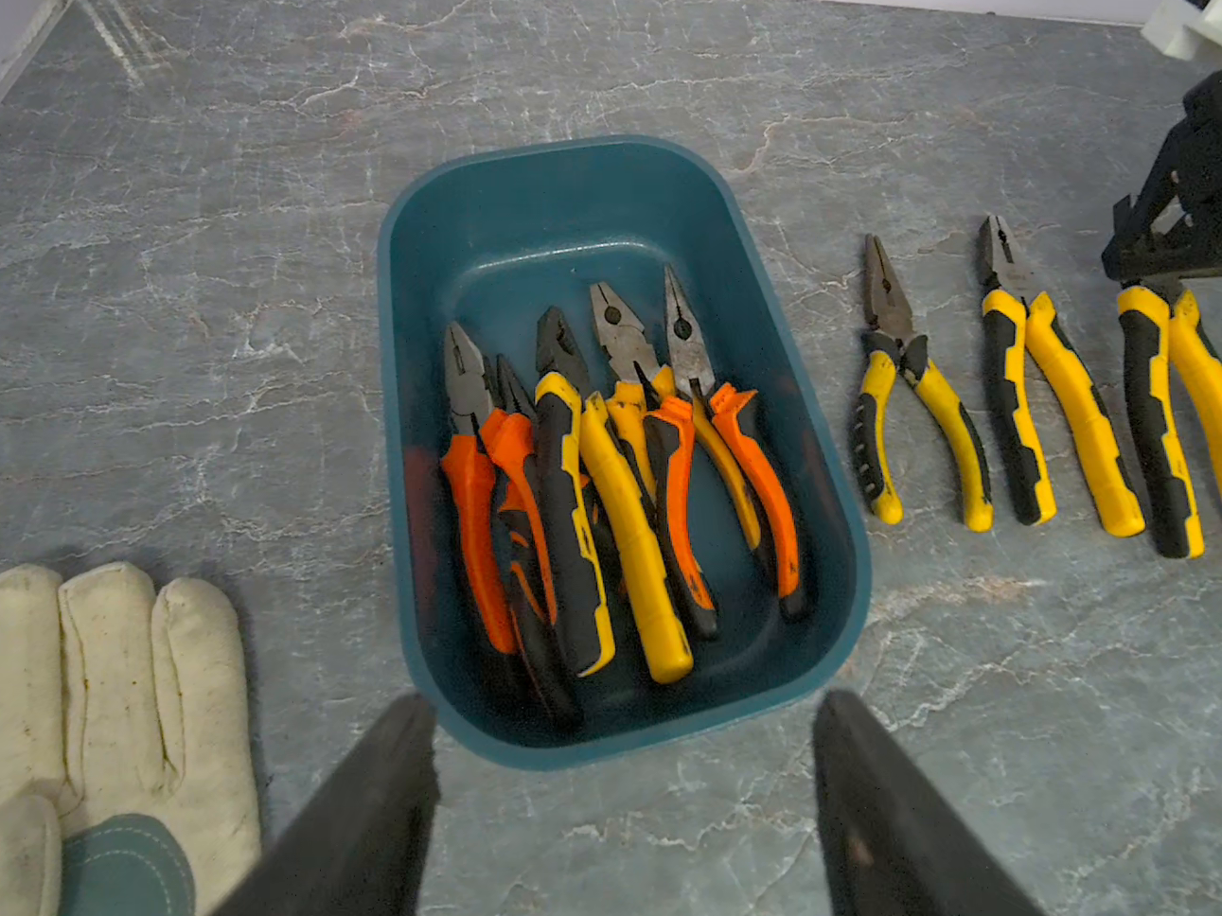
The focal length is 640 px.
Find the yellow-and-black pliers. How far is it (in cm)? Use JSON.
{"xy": [1161, 318], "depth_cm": 31.3}
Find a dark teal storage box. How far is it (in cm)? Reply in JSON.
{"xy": [511, 227], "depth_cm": 33.9}
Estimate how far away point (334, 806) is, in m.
0.073
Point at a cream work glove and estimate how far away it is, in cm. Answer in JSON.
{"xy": [76, 736], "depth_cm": 23.7}
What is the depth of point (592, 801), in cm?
24.5
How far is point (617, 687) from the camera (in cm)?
25.5
